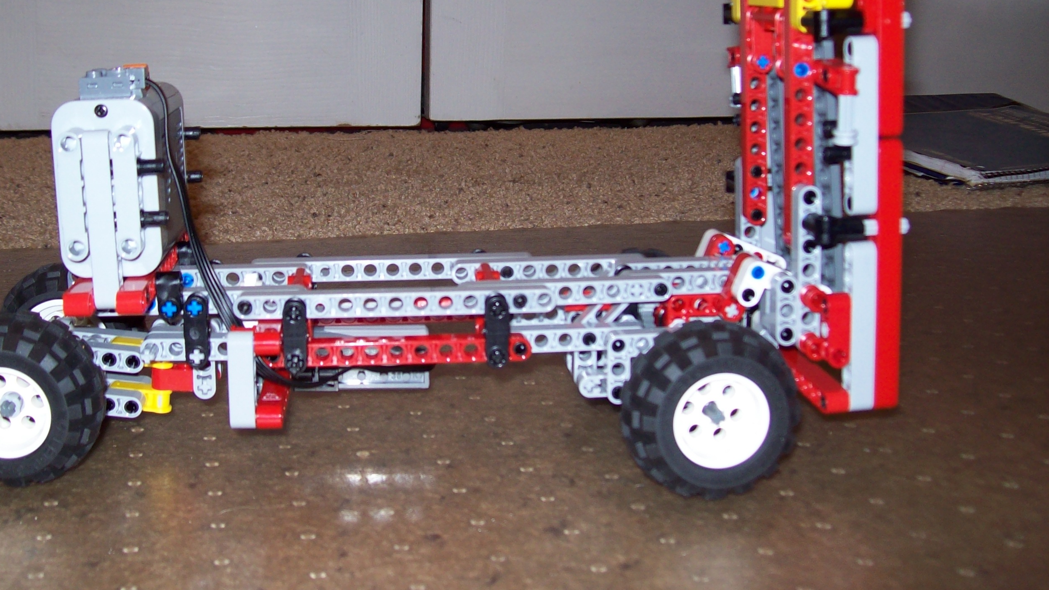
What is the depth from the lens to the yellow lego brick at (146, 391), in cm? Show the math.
Opposite edges: (108, 382), (171, 407)
True size across the line of sight ≈ 2.3 cm
Size in pixels = √((171 − 108)² + (407 − 382)²) = 68 px
Focal length ≈ 1250 px
Distance from the camera = focal length × true size / size in pixels = 1250 × 2.3 / 68 = 42.3 cm
